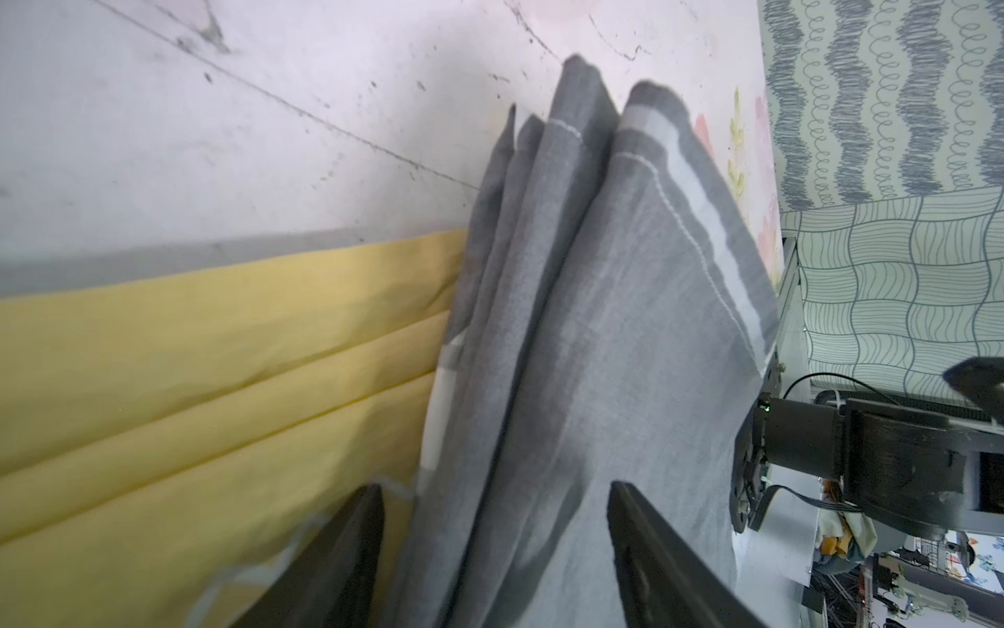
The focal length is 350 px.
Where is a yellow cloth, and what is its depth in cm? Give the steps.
Position in the image: (207, 400)
Opposite edges: (208, 270), (252, 562)
Size in pixels = sqrt((252 - 208)**2 + (562 - 270)**2) = 295 px
Actual size ~ 5.4 cm
Distance = focal length * actual size / size in pixels = 350 * 5.4 / 295 = 6.4 cm
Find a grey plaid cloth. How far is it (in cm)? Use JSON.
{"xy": [608, 276], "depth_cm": 8.6}
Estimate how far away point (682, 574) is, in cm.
6.4
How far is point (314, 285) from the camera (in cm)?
7.9
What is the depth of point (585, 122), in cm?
8.9
